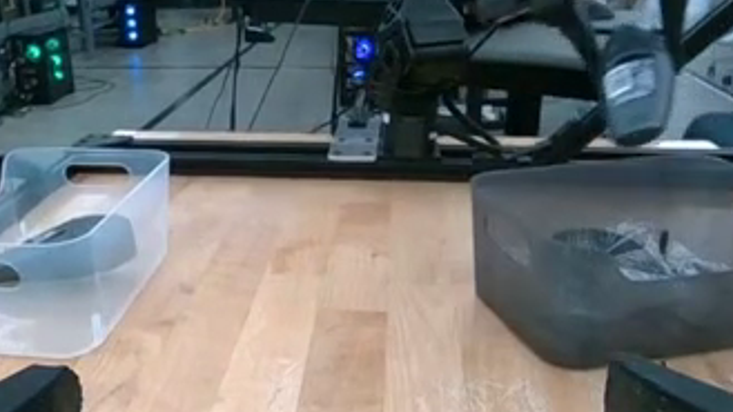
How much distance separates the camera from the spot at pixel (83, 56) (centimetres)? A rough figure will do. 480 cm.
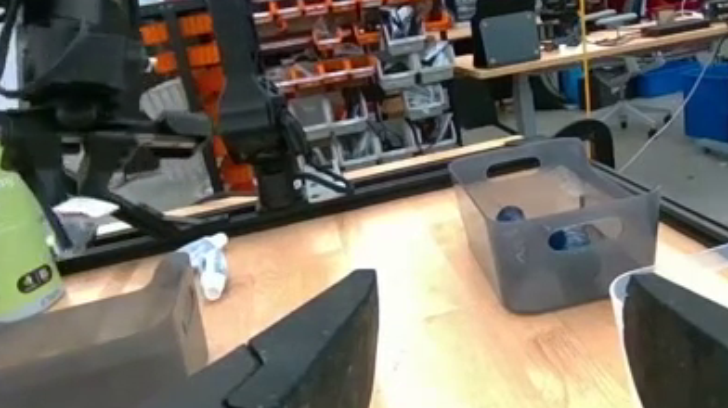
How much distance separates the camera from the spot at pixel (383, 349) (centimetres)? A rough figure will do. 46 cm.
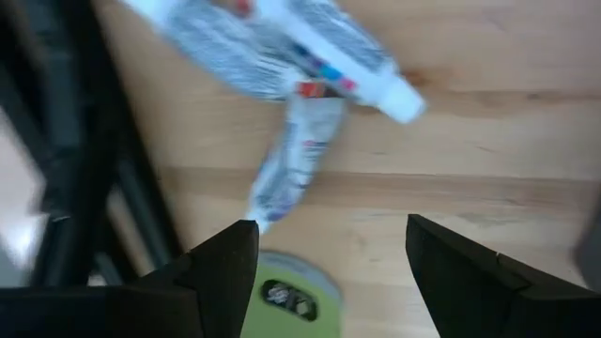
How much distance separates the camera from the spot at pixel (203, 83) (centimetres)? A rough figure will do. 18 cm.
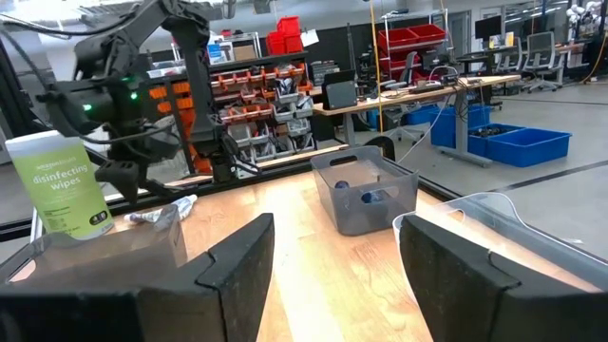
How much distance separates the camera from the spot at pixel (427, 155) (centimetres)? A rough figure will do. 318 cm.
